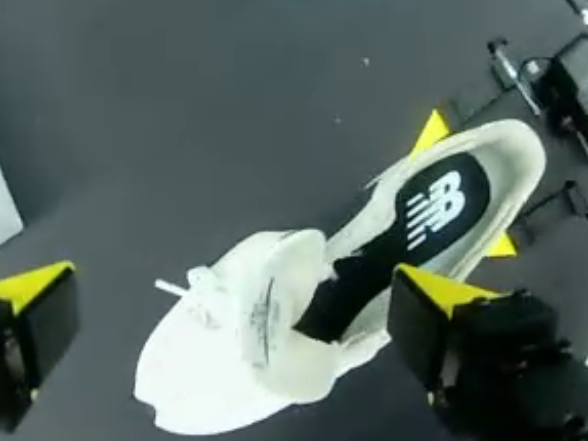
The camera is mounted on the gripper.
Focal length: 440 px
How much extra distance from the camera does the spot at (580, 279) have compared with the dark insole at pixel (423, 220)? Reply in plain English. About 4 centimetres further away.
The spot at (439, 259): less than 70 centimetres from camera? yes
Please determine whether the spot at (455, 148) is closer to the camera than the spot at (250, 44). yes
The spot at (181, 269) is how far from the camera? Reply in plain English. That's 31 centimetres.
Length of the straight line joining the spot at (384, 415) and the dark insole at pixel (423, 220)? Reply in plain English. Best guess: 15 centimetres.
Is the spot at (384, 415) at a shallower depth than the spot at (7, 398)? no
